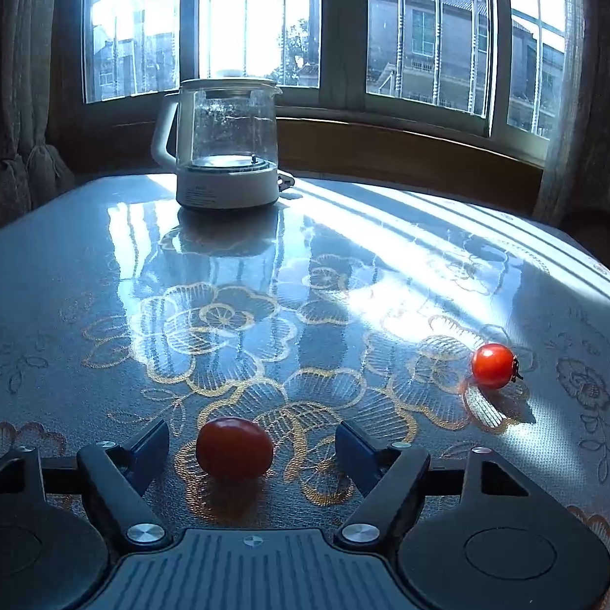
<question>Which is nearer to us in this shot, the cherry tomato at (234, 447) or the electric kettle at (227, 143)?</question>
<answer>The cherry tomato.</answer>
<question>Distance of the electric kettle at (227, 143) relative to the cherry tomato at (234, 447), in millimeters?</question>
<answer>About 379mm.</answer>
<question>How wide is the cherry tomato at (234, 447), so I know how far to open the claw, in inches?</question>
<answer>About 1.2in.</answer>
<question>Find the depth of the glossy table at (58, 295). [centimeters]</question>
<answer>About 26.6cm.</answer>
